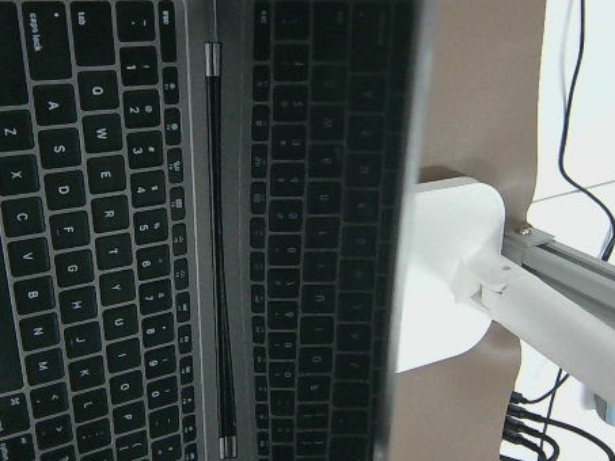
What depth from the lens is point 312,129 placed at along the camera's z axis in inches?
11.89

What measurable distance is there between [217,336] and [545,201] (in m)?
0.393

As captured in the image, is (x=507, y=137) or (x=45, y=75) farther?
(x=507, y=137)

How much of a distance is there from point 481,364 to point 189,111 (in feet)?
0.952

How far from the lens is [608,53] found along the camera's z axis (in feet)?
1.925

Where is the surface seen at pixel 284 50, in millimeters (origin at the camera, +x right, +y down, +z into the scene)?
(-11, -84, 289)

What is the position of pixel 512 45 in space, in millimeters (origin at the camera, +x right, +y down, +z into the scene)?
(124, -113, 383)

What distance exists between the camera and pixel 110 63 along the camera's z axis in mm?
270

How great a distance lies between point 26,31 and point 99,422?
7.71 inches

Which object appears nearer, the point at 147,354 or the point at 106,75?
the point at 106,75

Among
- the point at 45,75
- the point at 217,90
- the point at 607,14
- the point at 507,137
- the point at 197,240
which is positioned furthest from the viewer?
the point at 607,14

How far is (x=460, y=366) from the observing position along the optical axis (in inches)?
17.88

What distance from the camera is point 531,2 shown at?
1.245 feet

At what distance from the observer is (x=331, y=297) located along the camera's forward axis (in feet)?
1.110

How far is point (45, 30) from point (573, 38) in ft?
1.534

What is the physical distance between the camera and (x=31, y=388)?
302 millimetres

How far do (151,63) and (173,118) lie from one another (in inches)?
1.08

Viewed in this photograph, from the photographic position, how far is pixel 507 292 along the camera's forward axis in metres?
0.363

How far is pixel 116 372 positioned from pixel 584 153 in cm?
49.1

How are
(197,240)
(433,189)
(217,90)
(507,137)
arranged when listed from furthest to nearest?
(507,137)
(433,189)
(197,240)
(217,90)

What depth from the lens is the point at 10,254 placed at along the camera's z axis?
0.276m

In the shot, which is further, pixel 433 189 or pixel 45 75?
pixel 433 189

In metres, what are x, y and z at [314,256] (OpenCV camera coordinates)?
(0.003, 0.014, 0.329)
